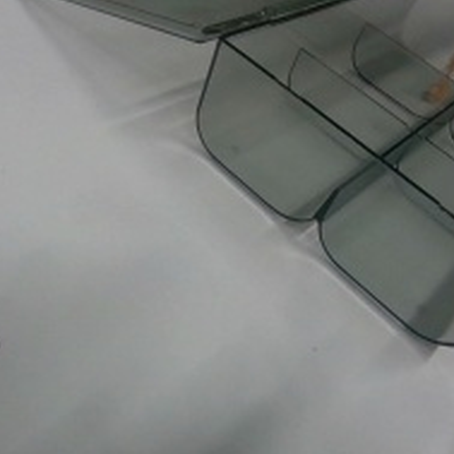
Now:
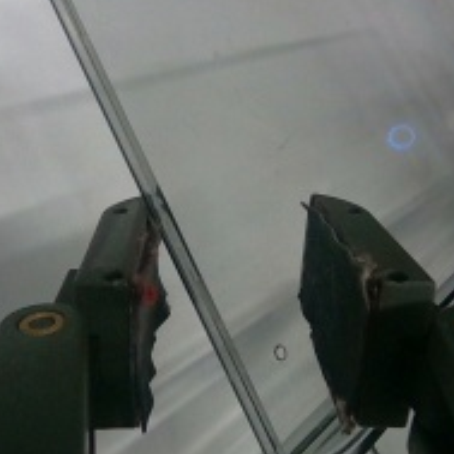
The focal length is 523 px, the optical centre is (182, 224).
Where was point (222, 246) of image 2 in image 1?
[186, 41]
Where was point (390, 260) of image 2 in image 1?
on the gripper
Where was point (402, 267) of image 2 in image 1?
on the gripper
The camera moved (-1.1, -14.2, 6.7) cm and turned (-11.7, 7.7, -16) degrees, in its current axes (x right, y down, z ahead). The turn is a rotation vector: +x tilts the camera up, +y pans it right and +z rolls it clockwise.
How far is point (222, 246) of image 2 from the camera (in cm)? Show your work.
In image 1: (186, 41)
Lens distortion: small
Without the rotation = (186, 41) rotated by (11.7, -7.7, 16) degrees = (185, -90)
Parallax in y = -90 − 246 = -336 px
Pixels from centre = -90 − 224 = -314 px
Depth = (focal length × move down − pixels from centre × move ahead) ÷ parallax = (523 × (-14.2) − (-314) × 6.7) ÷ (-336) = (-7426.6 − (-2103.8)) ÷ (-336) = -5322.8 ÷ (-336) = 15.8 cm
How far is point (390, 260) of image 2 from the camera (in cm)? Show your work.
In image 1: it moves with the camera, so can't triangulate
Estimated depth ≈ 7.5 cm
